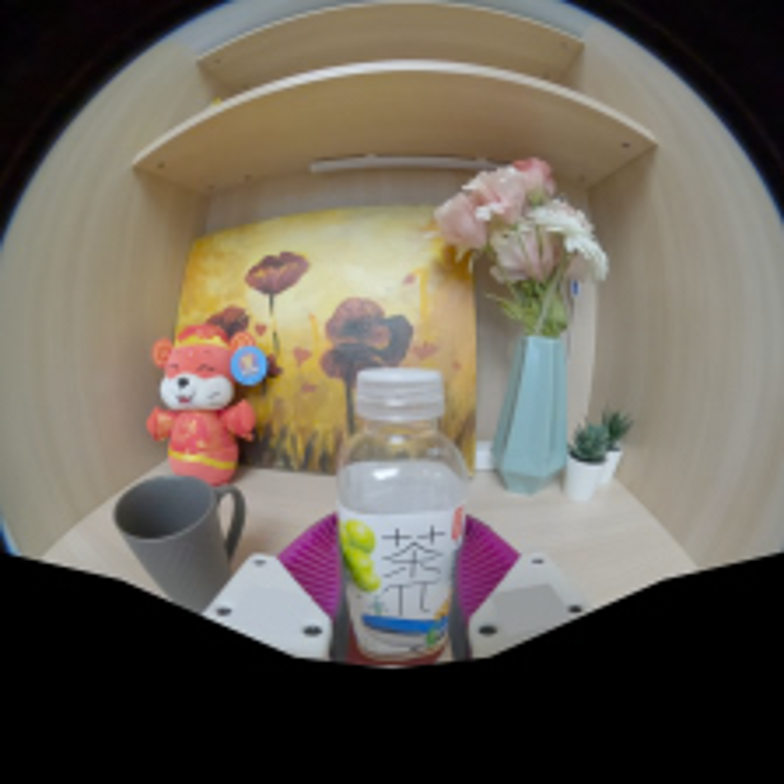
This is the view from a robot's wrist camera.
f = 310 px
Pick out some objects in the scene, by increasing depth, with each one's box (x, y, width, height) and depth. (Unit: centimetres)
gray mug: [116, 476, 129, 136]; 18.2 cm
pink artificial flower: [514, 158, 42, 48]; 25.4 cm
white artificial flower: [528, 200, 81, 80]; 25.6 cm
pink artificial flower: [466, 168, 59, 56]; 25.8 cm
pink artificial flower: [490, 231, 66, 53]; 30.0 cm
pink artificial flower: [434, 192, 52, 56]; 30.2 cm
small potted succulent: [564, 424, 45, 76]; 32.6 cm
red plush toy: [147, 326, 119, 160]; 34.0 cm
blue vase: [494, 336, 73, 158]; 34.0 cm
small potted succulent: [598, 410, 36, 73]; 34.5 cm
yellow flower painting: [178, 206, 298, 266]; 41.0 cm

